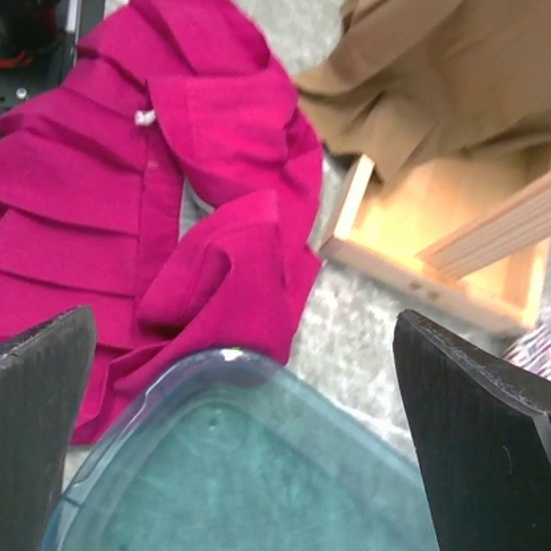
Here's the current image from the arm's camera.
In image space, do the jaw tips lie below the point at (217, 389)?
No.
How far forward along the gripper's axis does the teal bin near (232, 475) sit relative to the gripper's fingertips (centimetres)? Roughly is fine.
Depth-wise, along the approach, the teal bin lies in front of the fingers by 7 centimeters.
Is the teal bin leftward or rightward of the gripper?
The teal bin lies to the gripper's left.
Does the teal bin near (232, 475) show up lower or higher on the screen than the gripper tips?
In the 2D image, the teal bin near (232, 475) appears lower than the gripper tips.
